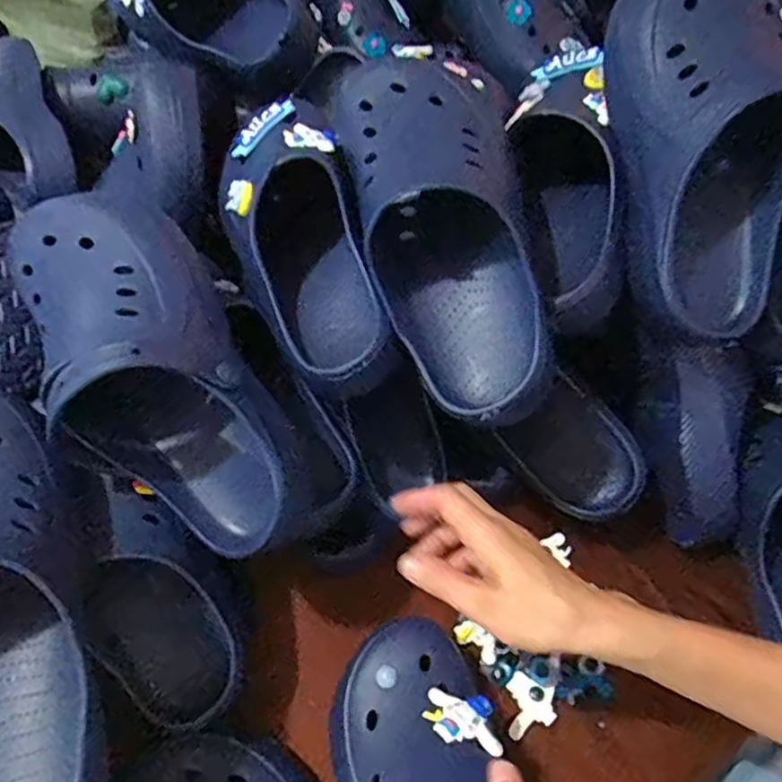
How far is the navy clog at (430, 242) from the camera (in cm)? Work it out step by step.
Opposite edges: (401, 57), (496, 427)
True span ~ 26.9 cm
Span in pixels = sqrt((496 - 401)**2 + (427 - 57)**2) = 382 px
Focal length ~ 680 px
Depth = focal length * true span / span in pixels = 680 * 26.9 / 382 = 47.9 cm
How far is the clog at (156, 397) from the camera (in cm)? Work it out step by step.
Opposite edges: (49, 199), (237, 557)
True span ~ 27.0 cm
Span in pixels = sqrt((237 - 49)**2 + (557 - 199)**2) = 404 px
Depth = focal length * true span / span in pixels = 680 * 27.0 / 404 = 45.4 cm
